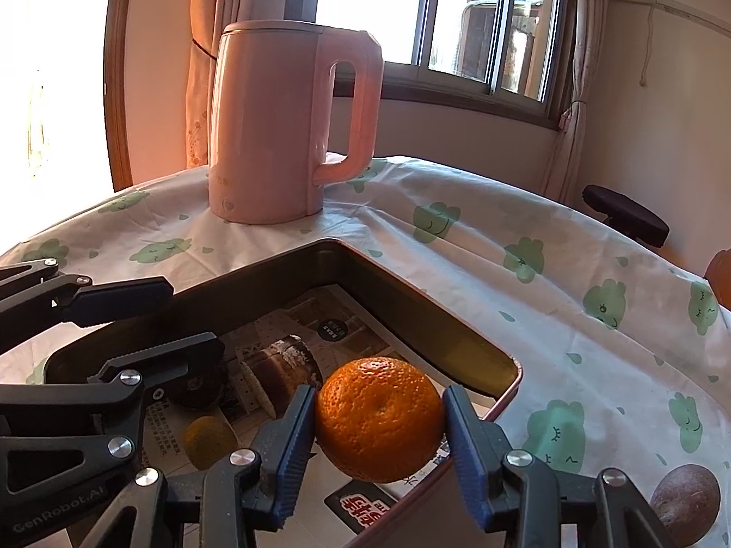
Horizontally in the image, is the small orange seen at (381, 419) on the left or the right of the pink kettle? Right
Which horizontal direction does the brown fruit seen at (209, 439) take toward the small orange seen at (381, 419) in this image, right or left? Right
Which vertical direction in the frame gets the pink kettle over to the brown fruit seen at (209, 439)? Down
Does the small orange seen at (381, 419) lie closer to the camera than the pink kettle, or farther from it? Closer
If the fingers spread to 0.07 m, is the small orange seen at (381, 419) too wide for them? True or false? False
To put the small orange seen at (381, 419) at the pink kettle, which way in the frame must it move? Answer with up or down. Up
